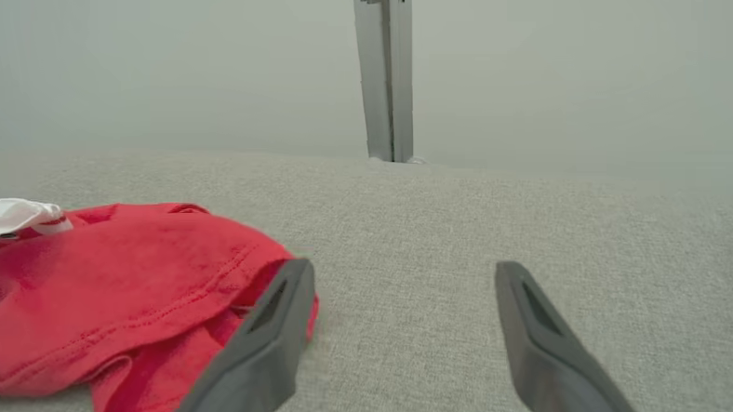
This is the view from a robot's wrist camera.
Given the point at column 442, row 215 and the point at column 462, row 59, return the one closer to the camera. point at column 442, row 215
Is the point at column 650, row 116 farther from the camera than the point at column 531, row 256, or is it the other way around? point at column 650, row 116
How far back from the lens is the point at column 526, row 346 in centimeters? Leave out the unit. 8.1
What's the camera's distance to the point at column 648, row 177 in centimeters? Leave out the unit. 66.0
At what distance from the camera does the point at column 79, row 107 appear in centimeters? Leave out the unit. 87.0
How far from the point at column 531, row 256 is the point at column 648, row 177 in centimeters? Leave out the unit. 49.5
